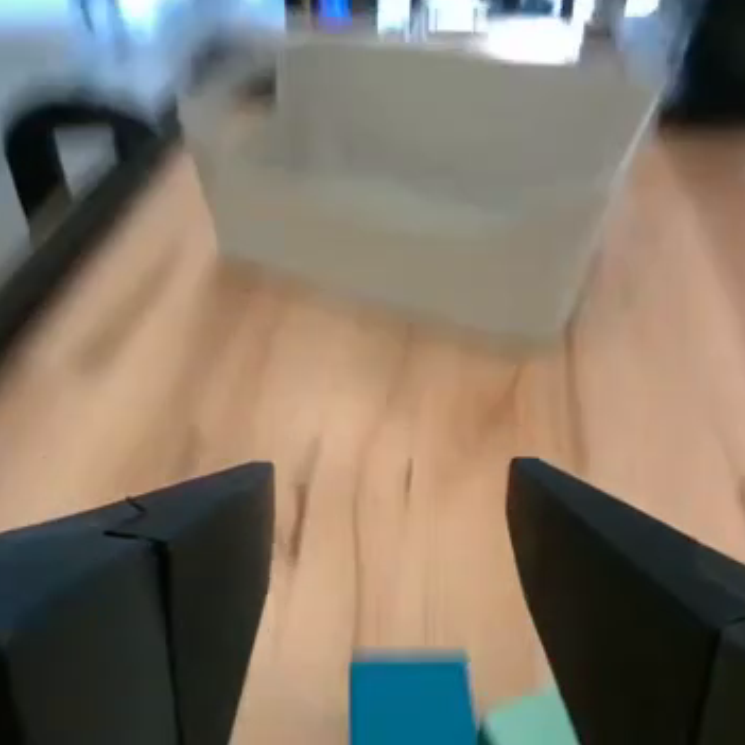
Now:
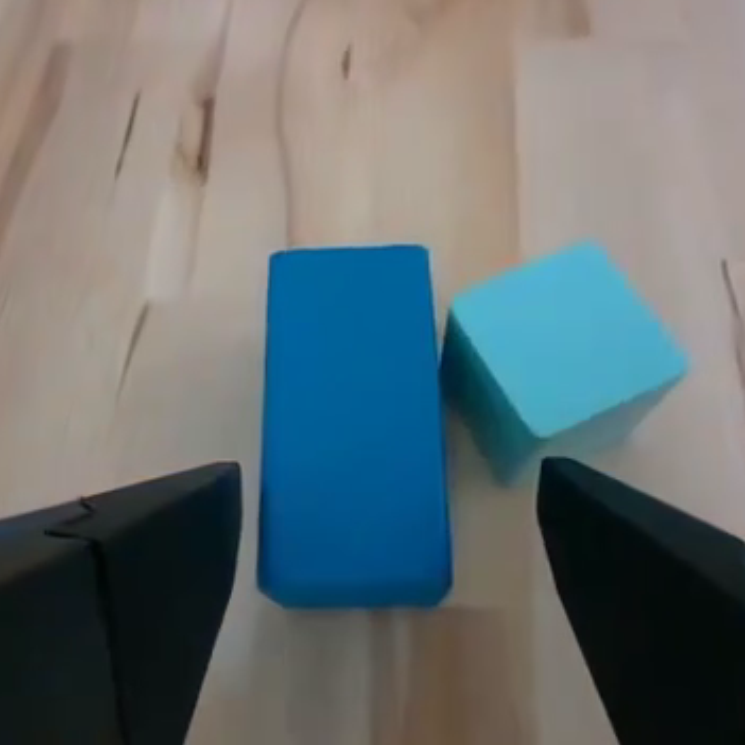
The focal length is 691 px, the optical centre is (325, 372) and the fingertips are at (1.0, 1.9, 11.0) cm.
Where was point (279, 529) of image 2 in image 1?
out of view
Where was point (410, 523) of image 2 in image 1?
out of view
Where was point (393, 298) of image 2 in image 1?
[439, 702]
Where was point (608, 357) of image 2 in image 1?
out of view
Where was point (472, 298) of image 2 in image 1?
[503, 715]
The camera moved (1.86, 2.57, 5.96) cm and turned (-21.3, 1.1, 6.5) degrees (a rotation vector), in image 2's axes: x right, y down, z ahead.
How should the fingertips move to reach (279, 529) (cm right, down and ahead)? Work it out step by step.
Match in image 1: out of view, so can't triangulate
Depth by eye: about 10.1 cm
Right of the camera = (x - centre x) * depth / focal length = (279 - 325) * 10.1 / 691 = -0.7 cm
Down from the camera = (y - centre y) * depth / focal length = (529 - 372) * 10.1 / 691 = 2.3 cm
From the fingertips = (right, down, depth) - fingertips = (-0.7, 2.3, 10.1) - (1.0, 1.9, 11.0) = (-1.7, 0.4, -0.9) cm
Between the fingers? yes
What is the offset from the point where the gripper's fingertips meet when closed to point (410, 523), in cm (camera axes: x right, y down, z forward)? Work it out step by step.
Match in image 1: out of view, so can't triangulate
Depth by eye: about 10.1 cm
Right of the camera = (x - centre x) * depth / focal length = (410 - 325) * 10.1 / 691 = 1.2 cm
Down from the camera = (y - centre y) * depth / focal length = (523 - 372) * 10.1 / 691 = 2.2 cm
From the fingertips = (right, down, depth) - fingertips = (1.2, 2.2, 10.1) - (1.0, 1.9, 11.0) = (0.2, 0.3, -0.9) cm
Between the fingers? yes
